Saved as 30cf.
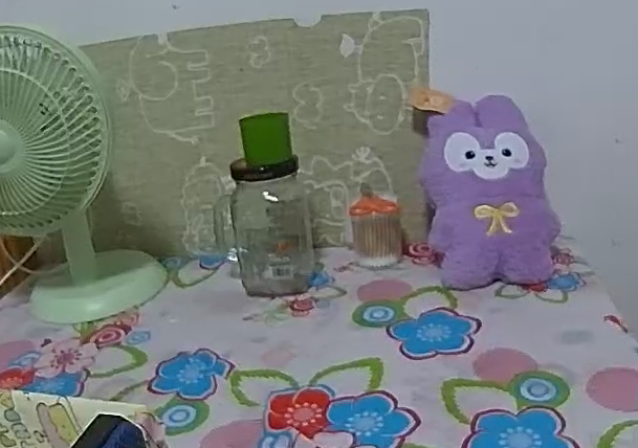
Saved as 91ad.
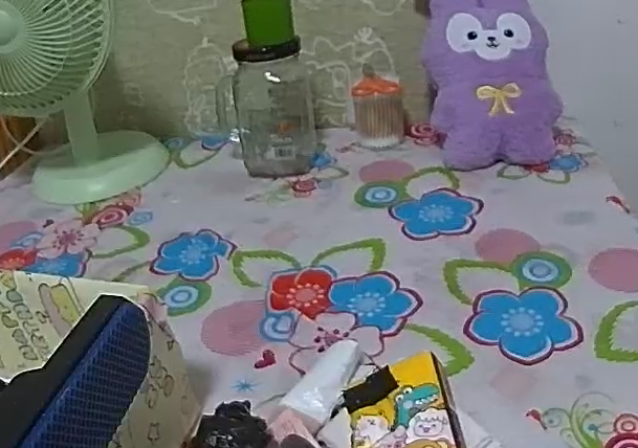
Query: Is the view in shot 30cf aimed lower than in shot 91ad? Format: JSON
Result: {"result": "no"}
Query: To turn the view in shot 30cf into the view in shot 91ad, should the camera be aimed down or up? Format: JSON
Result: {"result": "down"}
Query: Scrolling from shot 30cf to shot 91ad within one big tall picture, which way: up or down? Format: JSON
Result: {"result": "down"}
